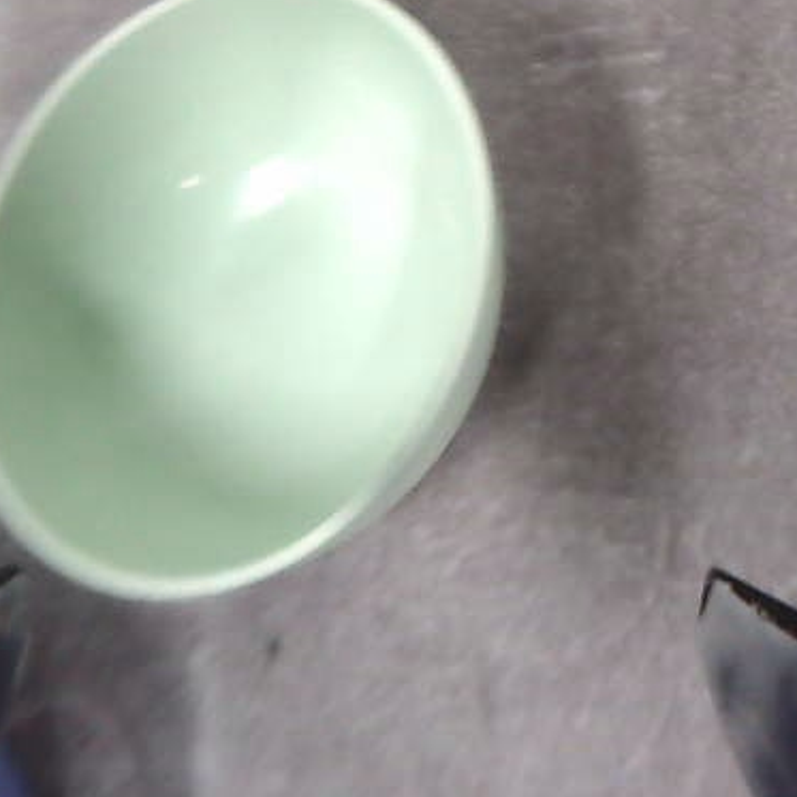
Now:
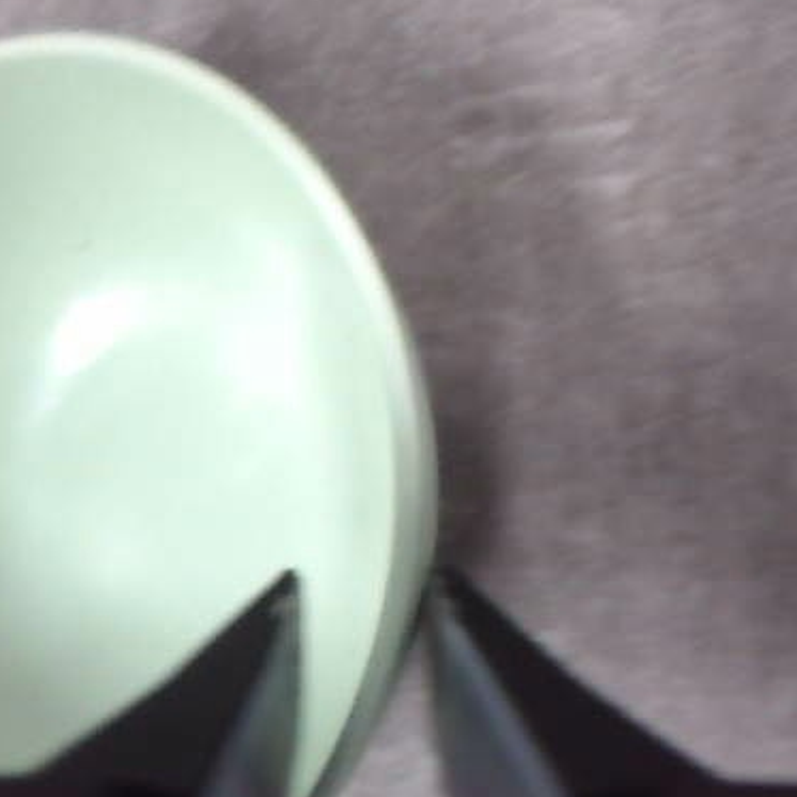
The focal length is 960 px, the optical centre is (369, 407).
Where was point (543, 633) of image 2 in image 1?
[576, 415]
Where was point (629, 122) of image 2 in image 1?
[661, 51]
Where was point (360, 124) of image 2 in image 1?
[464, 56]
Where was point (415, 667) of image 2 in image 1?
[483, 437]
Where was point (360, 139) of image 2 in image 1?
[464, 66]
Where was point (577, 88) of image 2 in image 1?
[626, 28]
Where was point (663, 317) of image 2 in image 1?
[677, 188]
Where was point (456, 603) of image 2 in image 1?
on the gripper
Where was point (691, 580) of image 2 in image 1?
[684, 369]
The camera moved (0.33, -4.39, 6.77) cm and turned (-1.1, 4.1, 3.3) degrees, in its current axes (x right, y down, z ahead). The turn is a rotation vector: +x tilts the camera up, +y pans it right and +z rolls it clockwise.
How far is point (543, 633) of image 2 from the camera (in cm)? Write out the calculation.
In image 1: (576, 415)
Lens distortion: small
Without the rotation = (576, 415) rotated by (1.1, -4.1, -3.3) degrees = (505, 387)
Disparity in y = 387 - 633 = -246 px
Pixels from centre = 387 - 407 = -20 px
Depth = (focal length * move down - pixels from centre * move ahead) / disparity = (960 * (-4.39) - (-20) * 6.77) / (-246) = (-4214.4 - (-135.4)) / (-246) = -4079 / (-246) = 16.6 cm
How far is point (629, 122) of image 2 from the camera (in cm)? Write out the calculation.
In image 1: (661, 51)
Lens distortion: small
Without the rotation = (661, 51) rotated by (1.1, -4.1, -3.3) degrees = (568, 22)
Disparity in y = 22 - 122 = -100 px
Pixels from centre = 22 - 407 = -385 px
Depth = (focal length * move down - pixels from centre * move ahead) / disparity = (960 * (-4.39) - (-385) * 6.77) / (-100) = (-4214.4 - (-2606.45)) / (-100) = -1607.95 / (-100) = 16.1 cm
